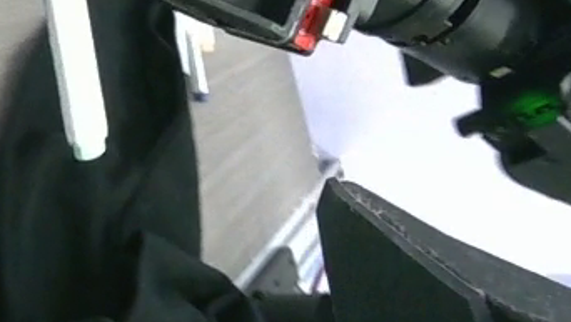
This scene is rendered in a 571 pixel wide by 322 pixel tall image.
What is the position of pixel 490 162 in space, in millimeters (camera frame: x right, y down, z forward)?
(205, 0, 808)

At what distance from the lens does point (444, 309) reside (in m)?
0.097

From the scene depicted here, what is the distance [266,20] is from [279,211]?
1.564 feet

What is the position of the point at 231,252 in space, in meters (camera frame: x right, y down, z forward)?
(-0.046, 0.074, 0.596)

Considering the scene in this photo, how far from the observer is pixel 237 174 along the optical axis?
24.62 inches

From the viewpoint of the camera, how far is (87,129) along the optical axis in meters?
0.198

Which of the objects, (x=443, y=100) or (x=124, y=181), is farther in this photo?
(x=443, y=100)

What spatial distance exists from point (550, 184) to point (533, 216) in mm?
510

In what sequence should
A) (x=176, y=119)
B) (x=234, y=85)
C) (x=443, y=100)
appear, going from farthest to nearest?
1. (x=443, y=100)
2. (x=234, y=85)
3. (x=176, y=119)

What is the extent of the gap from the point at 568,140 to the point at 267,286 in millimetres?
360

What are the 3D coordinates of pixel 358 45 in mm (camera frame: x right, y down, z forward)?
(74, -124, 800)

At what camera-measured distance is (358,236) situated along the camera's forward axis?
129 mm

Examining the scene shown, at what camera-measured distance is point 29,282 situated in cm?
35.0

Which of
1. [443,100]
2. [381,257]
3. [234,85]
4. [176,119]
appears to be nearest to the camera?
[381,257]

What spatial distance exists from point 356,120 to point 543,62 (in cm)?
53.4

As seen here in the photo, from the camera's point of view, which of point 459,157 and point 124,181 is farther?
point 459,157

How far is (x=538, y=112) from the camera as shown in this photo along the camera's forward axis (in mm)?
304

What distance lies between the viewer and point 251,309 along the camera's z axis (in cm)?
46.8

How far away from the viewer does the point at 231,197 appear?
60.5 centimetres

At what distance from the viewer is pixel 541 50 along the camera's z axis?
30.6cm

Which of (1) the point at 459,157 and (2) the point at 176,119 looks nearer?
(2) the point at 176,119

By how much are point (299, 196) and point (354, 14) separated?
519 millimetres

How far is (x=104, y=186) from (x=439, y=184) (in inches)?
19.71
